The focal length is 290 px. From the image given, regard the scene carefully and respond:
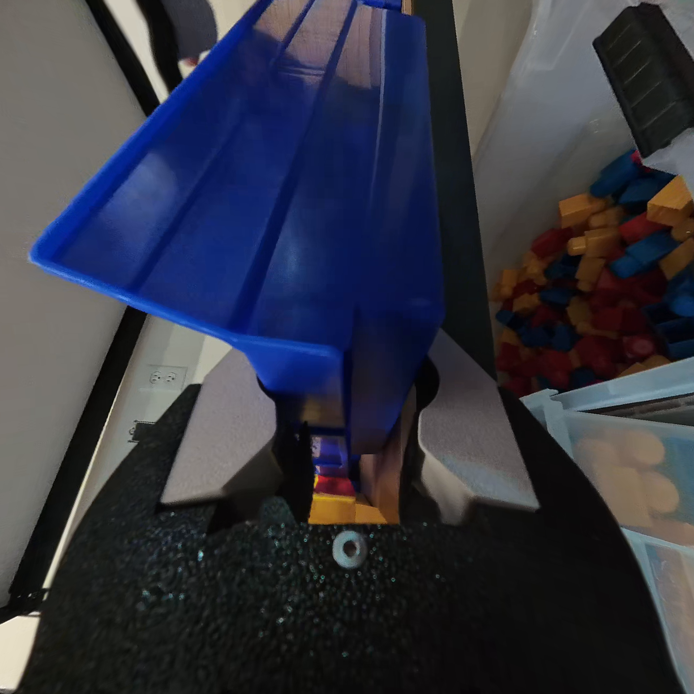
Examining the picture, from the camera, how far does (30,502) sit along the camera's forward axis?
612 millimetres

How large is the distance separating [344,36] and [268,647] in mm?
277

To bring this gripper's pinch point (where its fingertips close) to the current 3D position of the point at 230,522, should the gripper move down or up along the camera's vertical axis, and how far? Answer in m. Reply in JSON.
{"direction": "down", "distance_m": 0.054}

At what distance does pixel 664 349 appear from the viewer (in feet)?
1.180

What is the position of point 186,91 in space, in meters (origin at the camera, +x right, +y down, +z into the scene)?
(-0.054, -0.086, 0.098)

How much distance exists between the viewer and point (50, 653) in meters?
0.041

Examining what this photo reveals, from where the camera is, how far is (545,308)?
1.864ft

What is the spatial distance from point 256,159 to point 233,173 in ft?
0.040

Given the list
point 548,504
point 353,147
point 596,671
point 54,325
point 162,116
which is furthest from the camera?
point 54,325

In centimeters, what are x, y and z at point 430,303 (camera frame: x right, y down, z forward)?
(2.2, -1.2, 7.8)

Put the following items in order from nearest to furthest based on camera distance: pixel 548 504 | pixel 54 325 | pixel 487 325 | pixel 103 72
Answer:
pixel 548 504, pixel 487 325, pixel 54 325, pixel 103 72

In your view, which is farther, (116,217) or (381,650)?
(116,217)

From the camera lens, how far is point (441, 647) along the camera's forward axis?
0.131ft

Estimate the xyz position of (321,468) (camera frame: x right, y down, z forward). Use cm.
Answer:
(-1.5, 7.4, 17.6)

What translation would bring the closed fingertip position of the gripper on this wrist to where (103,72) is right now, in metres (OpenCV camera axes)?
(-0.567, -0.625, 0.527)

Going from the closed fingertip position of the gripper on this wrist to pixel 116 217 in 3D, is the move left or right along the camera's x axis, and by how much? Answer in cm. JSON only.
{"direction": "left", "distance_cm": 5.9}

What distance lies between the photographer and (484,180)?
473mm

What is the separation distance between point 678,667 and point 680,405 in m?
0.160

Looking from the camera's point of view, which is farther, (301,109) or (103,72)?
(103,72)

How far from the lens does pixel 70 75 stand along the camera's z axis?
0.599 meters

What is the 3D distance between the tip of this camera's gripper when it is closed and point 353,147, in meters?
0.074

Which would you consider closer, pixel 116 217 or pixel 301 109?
pixel 116 217

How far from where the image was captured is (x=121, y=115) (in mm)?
746

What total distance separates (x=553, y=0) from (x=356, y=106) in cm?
36.7

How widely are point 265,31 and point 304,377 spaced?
19.9cm

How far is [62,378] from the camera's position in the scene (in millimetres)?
656

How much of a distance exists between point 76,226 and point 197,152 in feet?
0.143
